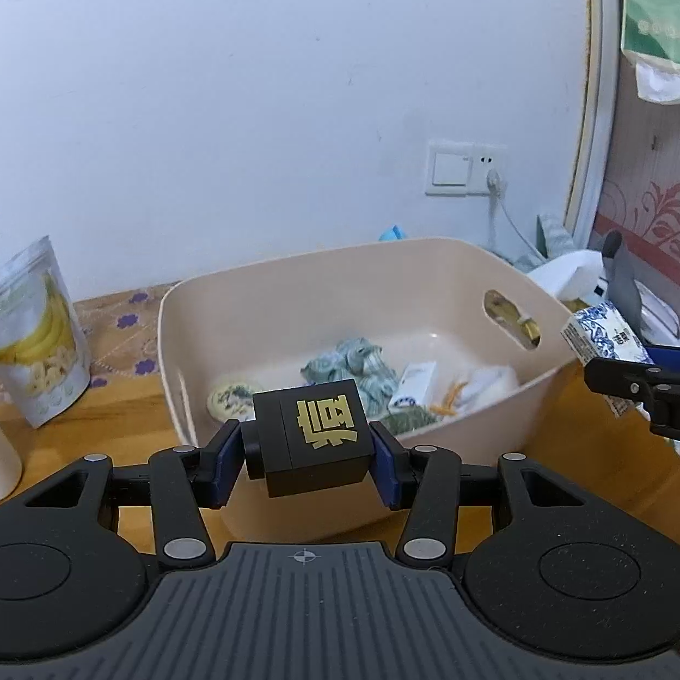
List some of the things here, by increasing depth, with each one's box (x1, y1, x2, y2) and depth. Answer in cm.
small white box: [561, 301, 654, 418], 18.1 cm
small white box: [388, 362, 437, 413], 35.2 cm
light blue cloth: [301, 338, 399, 420], 35.6 cm
beige plastic basket: [158, 238, 573, 542], 41.3 cm
white wall socket: [425, 141, 506, 196], 59.2 cm
white plug: [486, 168, 546, 259], 61.4 cm

